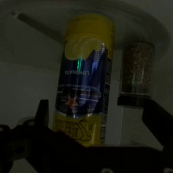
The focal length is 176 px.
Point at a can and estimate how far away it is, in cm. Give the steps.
Pixel: (83, 76)
Opposite edges: (59, 76), (110, 82)
Apparent size = sqrt((110 - 59)**2 + (82 - 76)**2) = 51 px
Physical size ~ 5.4 cm
Distance = focal length * physical size / apparent size = 176 * 5.4 / 51 = 18.6 cm
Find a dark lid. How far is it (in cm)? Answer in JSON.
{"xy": [133, 100], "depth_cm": 22.7}
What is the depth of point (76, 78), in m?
0.172
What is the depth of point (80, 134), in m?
0.163
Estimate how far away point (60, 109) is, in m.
0.175
